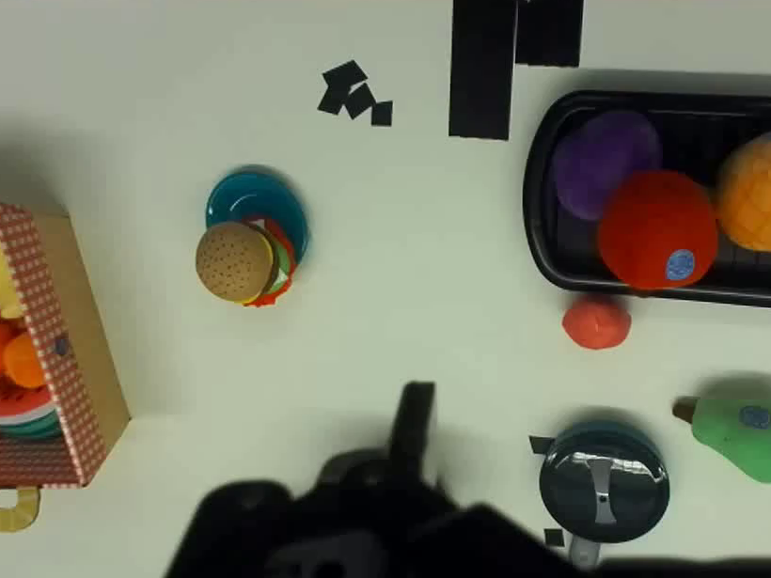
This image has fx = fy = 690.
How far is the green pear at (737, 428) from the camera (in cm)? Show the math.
Physical size ≈ 5.3 cm
Endpoints: (736, 466), (738, 400)
Apparent size = √((738 - 736)² + (466 - 400)²) = 66 px
Distance from the camera = focal length · physical size / apparent size = 690 · 5.3 / 66 = 55.4 cm
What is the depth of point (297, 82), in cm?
57.5
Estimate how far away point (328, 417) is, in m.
0.68
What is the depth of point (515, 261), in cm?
58.6
